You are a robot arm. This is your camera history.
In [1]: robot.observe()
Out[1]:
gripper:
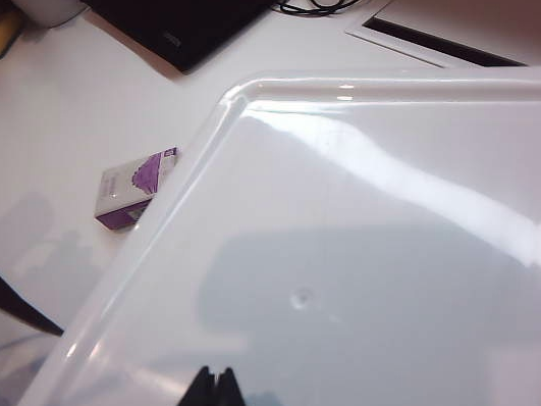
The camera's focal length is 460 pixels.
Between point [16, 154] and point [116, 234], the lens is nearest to point [116, 234].
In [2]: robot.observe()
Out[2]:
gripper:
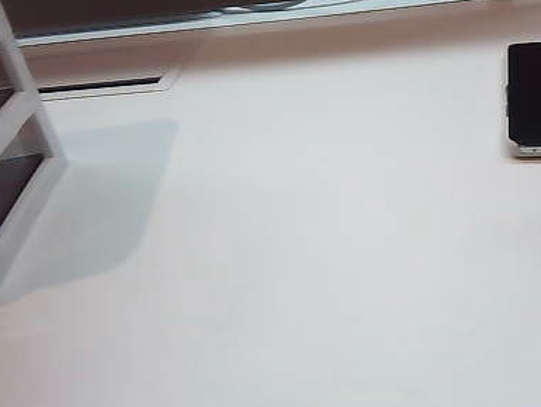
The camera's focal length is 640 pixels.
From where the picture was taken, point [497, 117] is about 42.0 cm away.
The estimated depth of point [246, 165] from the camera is 43.0 cm.
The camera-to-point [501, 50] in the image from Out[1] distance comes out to 37.4 cm.
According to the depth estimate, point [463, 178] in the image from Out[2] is 36.9 cm from the camera.
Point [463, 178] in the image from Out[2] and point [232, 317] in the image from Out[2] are 16.0 cm apart.
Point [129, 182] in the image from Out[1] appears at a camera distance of 39.1 cm.
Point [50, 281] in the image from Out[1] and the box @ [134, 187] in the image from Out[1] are 10.9 cm apart.
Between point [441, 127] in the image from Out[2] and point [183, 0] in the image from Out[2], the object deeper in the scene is point [183, 0] in the image from Out[2].
